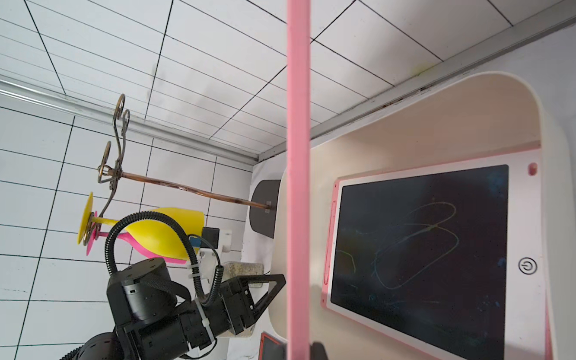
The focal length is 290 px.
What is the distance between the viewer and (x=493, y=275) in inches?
9.41

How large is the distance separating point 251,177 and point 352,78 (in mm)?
513

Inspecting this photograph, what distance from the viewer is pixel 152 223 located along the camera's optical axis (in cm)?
46.2

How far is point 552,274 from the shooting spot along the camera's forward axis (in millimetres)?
160

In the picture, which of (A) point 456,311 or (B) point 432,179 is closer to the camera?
(A) point 456,311

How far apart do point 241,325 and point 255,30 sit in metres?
0.354

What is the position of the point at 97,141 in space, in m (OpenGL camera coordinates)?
(-0.446, 0.082, -0.702)

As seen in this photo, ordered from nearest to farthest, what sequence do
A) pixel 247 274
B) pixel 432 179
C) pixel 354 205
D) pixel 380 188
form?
pixel 432 179 → pixel 380 188 → pixel 354 205 → pixel 247 274

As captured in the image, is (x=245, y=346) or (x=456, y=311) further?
(x=245, y=346)

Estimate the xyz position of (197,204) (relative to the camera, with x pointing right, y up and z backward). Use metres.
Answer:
(-0.245, -0.064, -0.795)

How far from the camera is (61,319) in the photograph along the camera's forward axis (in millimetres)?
624

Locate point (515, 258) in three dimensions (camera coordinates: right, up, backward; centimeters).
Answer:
(18.6, -6.0, -22.7)

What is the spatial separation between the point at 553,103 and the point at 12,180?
87.8 cm

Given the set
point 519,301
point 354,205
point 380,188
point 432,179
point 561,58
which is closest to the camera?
point 519,301

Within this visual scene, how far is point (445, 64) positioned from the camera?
361 mm

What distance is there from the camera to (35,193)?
0.634 meters

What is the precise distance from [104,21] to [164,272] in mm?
317

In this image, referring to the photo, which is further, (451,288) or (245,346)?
(245,346)

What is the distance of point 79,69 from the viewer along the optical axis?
53.9 centimetres

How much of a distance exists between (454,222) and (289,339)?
0.264 m

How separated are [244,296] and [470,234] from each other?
283mm

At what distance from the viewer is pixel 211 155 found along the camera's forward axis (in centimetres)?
83.6

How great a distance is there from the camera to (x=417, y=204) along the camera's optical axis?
0.321m
